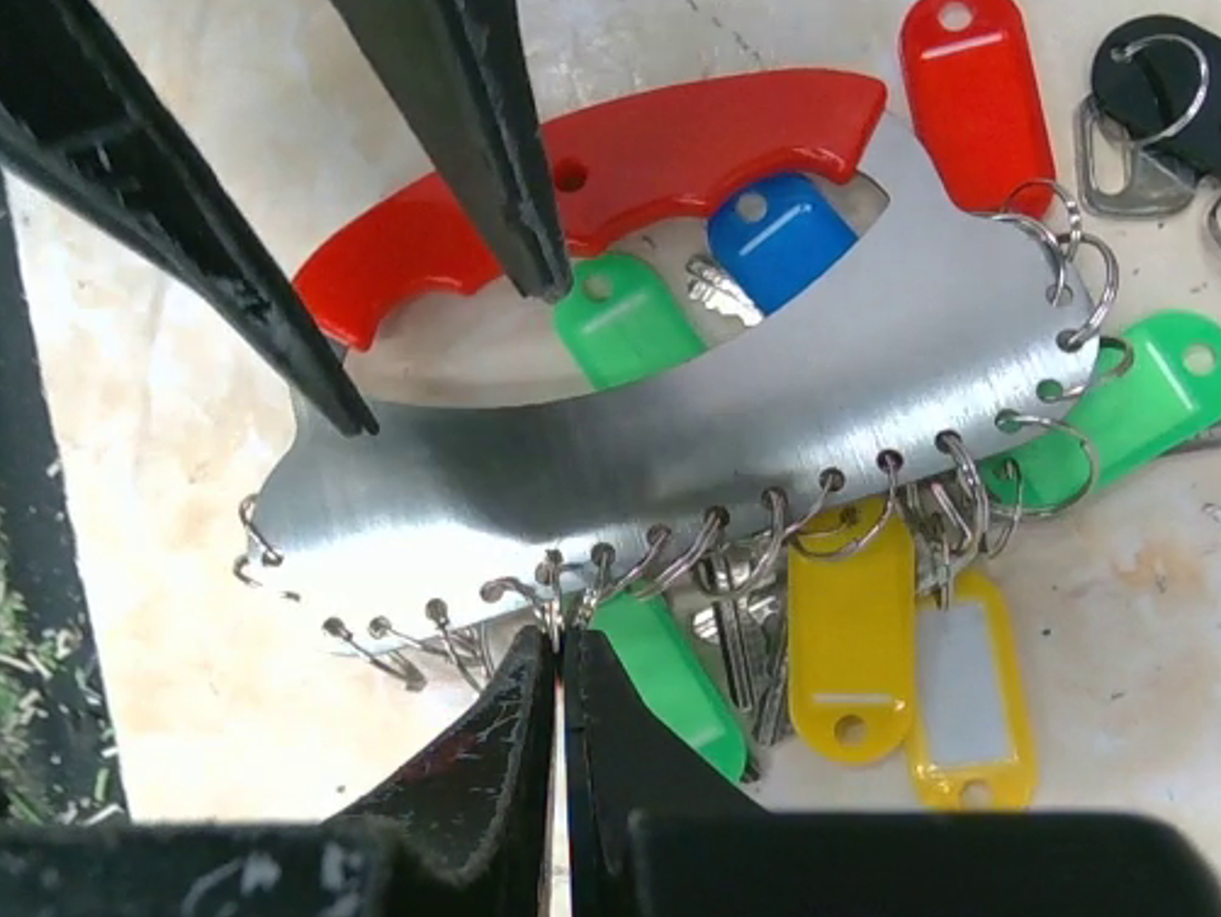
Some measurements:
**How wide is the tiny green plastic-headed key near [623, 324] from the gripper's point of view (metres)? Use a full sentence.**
The width of the tiny green plastic-headed key near [623, 324] is 0.021 metres.

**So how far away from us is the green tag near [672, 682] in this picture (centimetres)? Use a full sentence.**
From the viewpoint of this photo, the green tag near [672, 682] is 17.5 centimetres away.

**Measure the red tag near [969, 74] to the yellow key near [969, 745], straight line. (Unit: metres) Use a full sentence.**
The red tag near [969, 74] and the yellow key near [969, 745] sit about 0.122 metres from each other.

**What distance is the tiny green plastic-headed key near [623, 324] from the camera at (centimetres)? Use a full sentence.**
Looking through the camera, the tiny green plastic-headed key near [623, 324] is about 17.7 centimetres away.

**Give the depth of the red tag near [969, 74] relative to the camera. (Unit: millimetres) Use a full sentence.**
The camera sees the red tag near [969, 74] at a depth of 172 millimetres.

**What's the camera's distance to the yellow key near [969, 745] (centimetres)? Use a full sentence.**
From where the picture was taken, the yellow key near [969, 745] is about 17.1 centimetres away.

